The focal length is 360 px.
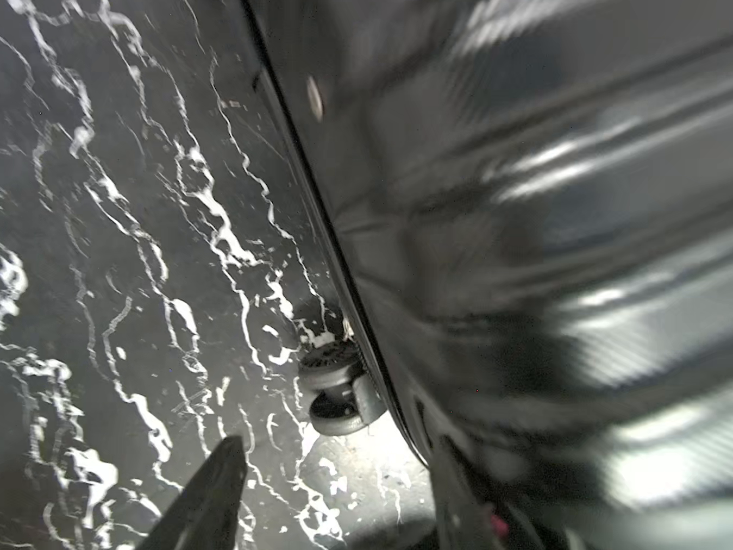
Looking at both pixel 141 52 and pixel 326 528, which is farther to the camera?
pixel 326 528

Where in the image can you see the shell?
(564,214)

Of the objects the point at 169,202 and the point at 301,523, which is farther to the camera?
the point at 301,523

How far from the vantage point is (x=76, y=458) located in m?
0.264

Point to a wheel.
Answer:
(333,401)

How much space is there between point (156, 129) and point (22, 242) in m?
0.123

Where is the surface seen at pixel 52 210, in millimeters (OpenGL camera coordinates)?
(-226, 44, -245)

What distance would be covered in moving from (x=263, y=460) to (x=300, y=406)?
4.7 centimetres

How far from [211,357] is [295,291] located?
0.255 ft

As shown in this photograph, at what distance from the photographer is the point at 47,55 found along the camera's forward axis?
0.234m

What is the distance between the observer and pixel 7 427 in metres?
0.256

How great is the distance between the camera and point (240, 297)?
267 millimetres

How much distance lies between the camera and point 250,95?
0.833 feet

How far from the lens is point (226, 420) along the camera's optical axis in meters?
0.274

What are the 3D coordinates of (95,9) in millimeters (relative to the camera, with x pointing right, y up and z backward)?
(-192, 176, -235)

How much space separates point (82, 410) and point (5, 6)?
275mm

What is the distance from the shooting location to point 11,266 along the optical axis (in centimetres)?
24.6

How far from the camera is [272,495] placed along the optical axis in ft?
0.932
